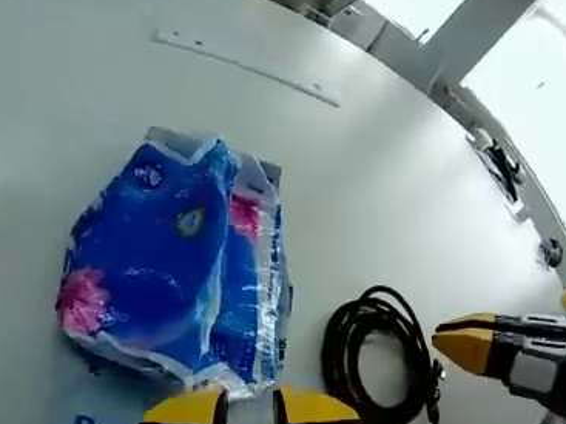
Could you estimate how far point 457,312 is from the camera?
0.333 meters

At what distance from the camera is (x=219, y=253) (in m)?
0.158

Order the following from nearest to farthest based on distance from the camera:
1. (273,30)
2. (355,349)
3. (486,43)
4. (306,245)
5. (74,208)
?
(74,208) → (355,349) → (306,245) → (273,30) → (486,43)

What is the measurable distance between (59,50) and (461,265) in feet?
1.842

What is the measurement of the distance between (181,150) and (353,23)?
3.602m

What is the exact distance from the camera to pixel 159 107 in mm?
263

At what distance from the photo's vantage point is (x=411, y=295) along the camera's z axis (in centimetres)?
29.6

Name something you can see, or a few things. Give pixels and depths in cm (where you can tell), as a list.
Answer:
- long pale strip [244,60]: 41.8 cm
- blue tissue pack [171,265]: 15.2 cm
- coiled black cable [381,358]

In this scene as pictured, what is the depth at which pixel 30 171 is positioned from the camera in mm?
160

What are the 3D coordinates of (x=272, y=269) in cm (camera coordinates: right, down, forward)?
(-0.7, 3.5, 20.0)

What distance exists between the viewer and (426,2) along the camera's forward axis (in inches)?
111.09

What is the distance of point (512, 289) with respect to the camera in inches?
20.74

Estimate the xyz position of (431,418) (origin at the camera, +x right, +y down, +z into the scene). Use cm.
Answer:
(12.1, 15.6, 19.7)

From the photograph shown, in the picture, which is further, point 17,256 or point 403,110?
point 403,110

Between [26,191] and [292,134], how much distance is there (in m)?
0.266

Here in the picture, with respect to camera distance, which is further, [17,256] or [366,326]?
[366,326]

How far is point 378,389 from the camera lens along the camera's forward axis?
20.6 centimetres

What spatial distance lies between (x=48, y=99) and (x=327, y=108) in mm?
363
